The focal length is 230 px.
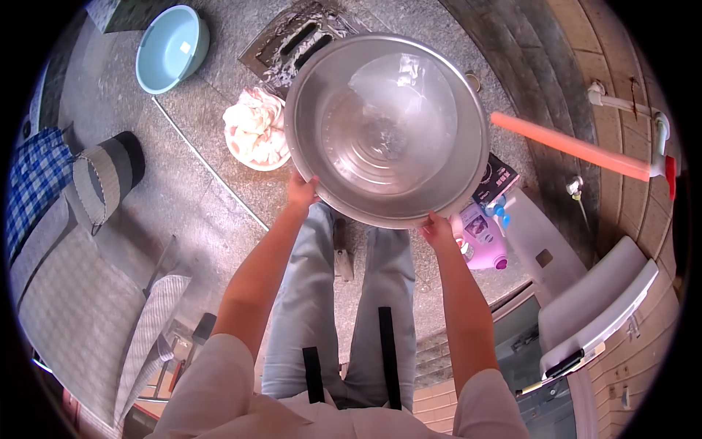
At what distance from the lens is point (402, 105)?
60.7cm

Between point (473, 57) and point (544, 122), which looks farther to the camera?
point (473, 57)

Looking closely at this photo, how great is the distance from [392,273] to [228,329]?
454mm

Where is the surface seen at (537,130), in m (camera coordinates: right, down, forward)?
(0.447, -0.228, 0.350)

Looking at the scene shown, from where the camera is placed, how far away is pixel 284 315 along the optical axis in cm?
48.4

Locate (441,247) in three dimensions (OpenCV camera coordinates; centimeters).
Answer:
(20.0, 4.4, 45.0)

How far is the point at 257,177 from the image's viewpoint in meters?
0.871

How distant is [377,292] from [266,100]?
64.3 centimetres

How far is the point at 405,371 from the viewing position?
1.355 feet

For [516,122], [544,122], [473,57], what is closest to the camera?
[516,122]

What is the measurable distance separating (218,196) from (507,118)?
1.099m

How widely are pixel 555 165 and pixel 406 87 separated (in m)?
0.638

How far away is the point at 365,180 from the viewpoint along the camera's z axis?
695 mm

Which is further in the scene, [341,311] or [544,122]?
[341,311]

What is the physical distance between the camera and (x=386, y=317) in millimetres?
507

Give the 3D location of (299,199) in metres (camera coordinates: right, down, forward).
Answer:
(-0.095, -0.053, 0.434)

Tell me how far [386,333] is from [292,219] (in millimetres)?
331

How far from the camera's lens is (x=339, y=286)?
1.217 meters

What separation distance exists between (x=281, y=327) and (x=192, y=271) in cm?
119.4

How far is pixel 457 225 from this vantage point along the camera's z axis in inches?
29.21

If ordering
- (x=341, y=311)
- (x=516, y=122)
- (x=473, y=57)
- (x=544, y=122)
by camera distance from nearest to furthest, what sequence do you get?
(x=516, y=122) → (x=544, y=122) → (x=473, y=57) → (x=341, y=311)

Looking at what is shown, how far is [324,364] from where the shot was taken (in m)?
0.414
